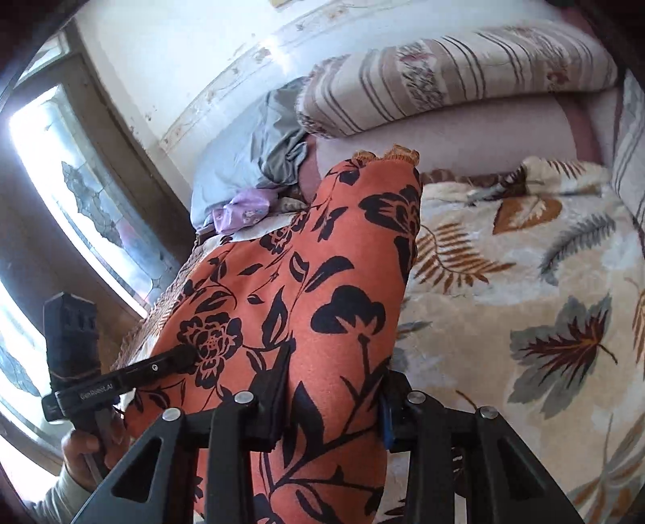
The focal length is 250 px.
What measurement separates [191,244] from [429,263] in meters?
1.23

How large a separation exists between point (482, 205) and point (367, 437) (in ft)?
1.47

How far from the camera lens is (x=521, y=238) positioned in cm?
29.2

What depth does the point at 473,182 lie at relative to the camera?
395mm

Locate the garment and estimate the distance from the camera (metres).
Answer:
(323, 282), 0.106 metres

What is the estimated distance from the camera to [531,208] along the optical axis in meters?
0.32

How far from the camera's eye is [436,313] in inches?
11.49

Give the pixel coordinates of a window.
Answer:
(61,181)

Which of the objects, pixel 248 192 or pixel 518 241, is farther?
pixel 248 192

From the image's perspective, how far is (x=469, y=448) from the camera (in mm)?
60

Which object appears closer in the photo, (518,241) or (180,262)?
(518,241)

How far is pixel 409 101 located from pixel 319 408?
494 millimetres

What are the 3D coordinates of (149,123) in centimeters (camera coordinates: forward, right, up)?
(83.5, -92.5, 83.7)

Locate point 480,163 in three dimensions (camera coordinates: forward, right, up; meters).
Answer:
(0.387, 0.311, 0.242)

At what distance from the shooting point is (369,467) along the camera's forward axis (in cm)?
7.4

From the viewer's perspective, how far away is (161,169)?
98.6 cm

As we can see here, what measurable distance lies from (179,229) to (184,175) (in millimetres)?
302

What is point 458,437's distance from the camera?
6.2 centimetres

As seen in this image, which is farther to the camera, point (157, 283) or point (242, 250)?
point (157, 283)
